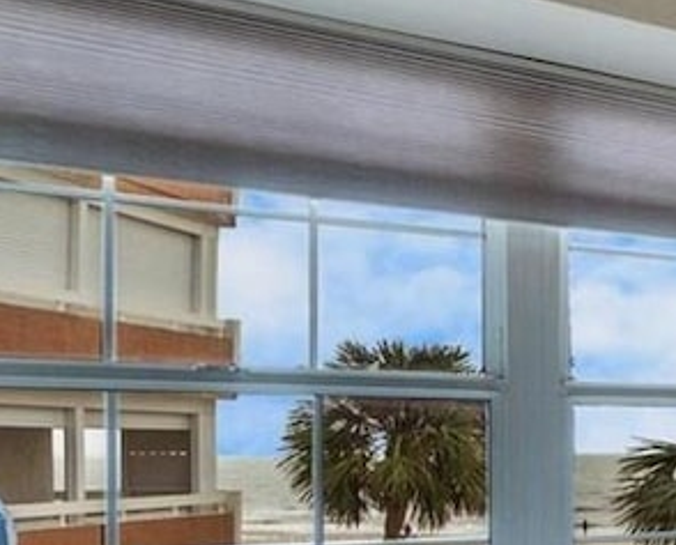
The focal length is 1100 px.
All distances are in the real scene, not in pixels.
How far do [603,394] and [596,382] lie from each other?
3cm

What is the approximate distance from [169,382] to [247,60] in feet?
1.92

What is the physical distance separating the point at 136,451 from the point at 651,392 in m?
1.12

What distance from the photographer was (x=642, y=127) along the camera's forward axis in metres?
2.32

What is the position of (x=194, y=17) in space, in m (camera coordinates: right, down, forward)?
(-0.24, -0.44, 1.97)

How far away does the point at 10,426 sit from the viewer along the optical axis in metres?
1.91

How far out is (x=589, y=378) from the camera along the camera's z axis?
7.61 ft

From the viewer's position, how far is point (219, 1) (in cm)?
199

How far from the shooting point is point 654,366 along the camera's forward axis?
2.39m

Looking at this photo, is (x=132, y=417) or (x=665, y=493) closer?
(x=132, y=417)

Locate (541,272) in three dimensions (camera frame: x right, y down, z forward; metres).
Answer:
(0.43, 0.00, 2.29)

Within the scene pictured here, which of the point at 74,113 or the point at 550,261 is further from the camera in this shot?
the point at 550,261

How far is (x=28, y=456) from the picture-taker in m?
1.92

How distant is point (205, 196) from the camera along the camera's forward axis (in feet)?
6.87

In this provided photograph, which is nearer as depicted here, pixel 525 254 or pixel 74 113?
pixel 74 113

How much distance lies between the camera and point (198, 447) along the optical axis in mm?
2028

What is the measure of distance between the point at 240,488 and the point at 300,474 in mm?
115

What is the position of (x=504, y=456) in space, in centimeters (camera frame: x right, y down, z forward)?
(34, 38, 221)

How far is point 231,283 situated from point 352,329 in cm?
25

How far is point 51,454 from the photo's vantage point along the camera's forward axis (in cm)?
193

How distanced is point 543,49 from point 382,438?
840mm
